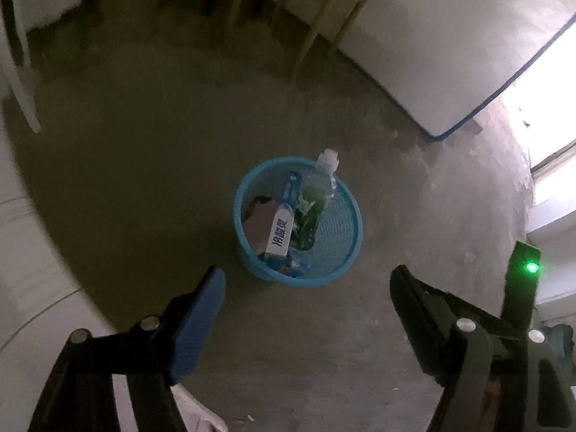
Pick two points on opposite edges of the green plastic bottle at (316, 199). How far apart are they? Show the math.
True size ~ 6.0 cm
Endpoints: (299, 195), (329, 203)
Size in pixels = sqrt((329 - 299)**2 + (203 - 195)**2) = 31 px
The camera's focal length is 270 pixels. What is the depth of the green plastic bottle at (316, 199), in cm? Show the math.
Depth = focal length * true size / size in pixels = 270 * 6.0 / 31 = 52.3 cm
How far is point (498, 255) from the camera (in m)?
1.064
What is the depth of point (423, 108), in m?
1.087
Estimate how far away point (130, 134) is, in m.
0.624
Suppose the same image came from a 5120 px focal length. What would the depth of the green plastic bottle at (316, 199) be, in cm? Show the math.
Depth = focal length * true size / size in pixels = 5120 * 6.0 / 31 = 991.0 cm
